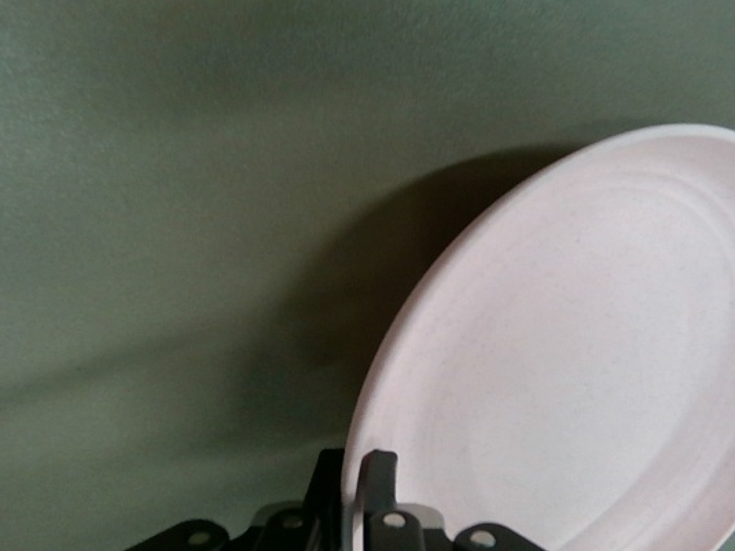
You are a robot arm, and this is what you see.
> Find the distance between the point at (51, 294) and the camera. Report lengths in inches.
5.4
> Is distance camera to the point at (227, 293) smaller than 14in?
Yes.
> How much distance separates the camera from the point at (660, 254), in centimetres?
16.7
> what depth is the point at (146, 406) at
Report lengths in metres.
0.154
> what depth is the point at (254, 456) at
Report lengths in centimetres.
17.0
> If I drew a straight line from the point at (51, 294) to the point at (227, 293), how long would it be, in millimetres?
43
